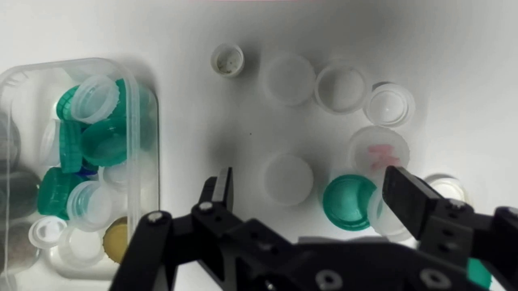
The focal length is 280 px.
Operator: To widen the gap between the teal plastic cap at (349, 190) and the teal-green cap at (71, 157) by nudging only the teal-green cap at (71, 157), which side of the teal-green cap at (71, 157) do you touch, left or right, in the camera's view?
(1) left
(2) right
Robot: 2
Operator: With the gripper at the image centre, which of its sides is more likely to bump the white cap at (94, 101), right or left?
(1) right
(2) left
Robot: 2
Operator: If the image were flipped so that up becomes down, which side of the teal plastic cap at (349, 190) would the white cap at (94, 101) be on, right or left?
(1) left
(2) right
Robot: 1
